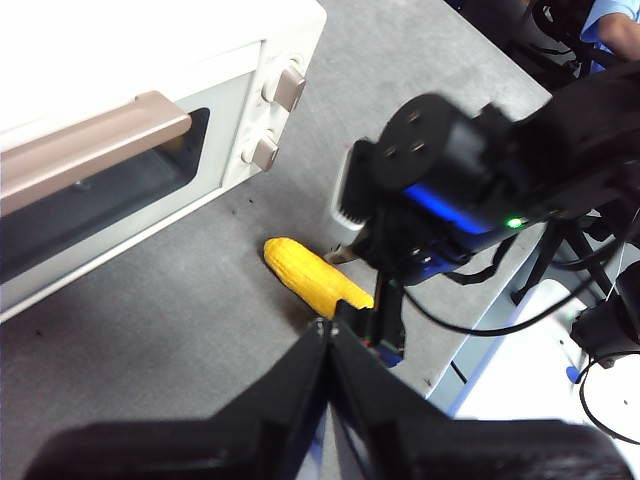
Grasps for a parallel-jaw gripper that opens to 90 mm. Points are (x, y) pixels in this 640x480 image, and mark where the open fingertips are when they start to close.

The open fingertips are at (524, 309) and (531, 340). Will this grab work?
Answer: Yes

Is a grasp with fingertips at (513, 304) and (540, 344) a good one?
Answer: Yes

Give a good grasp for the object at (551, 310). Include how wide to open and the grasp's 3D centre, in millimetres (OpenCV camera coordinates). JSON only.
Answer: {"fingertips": [[517, 313], [531, 337]], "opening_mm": 29, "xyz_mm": [218, 94, 506]}

